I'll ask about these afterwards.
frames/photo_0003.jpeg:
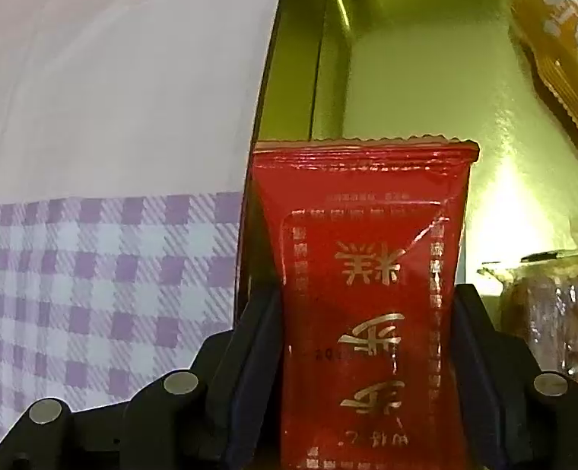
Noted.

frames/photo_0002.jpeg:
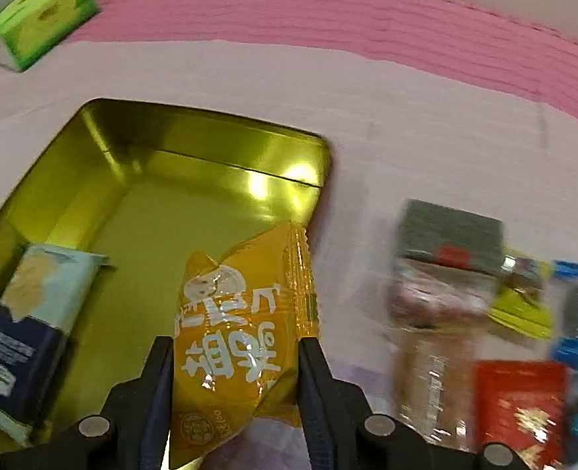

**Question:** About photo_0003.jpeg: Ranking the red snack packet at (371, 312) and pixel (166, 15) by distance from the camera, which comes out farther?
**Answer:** pixel (166, 15)

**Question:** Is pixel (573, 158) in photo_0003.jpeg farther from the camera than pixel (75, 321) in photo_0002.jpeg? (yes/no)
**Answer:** no

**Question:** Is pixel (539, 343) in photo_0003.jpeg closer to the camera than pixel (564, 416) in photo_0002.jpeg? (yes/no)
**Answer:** yes

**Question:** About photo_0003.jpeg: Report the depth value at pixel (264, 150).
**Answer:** 11.7 cm

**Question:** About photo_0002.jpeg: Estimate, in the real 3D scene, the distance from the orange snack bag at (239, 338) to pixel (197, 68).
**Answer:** 29.4 cm

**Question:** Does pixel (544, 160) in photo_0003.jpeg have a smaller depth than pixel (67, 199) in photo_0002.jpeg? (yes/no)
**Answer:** yes

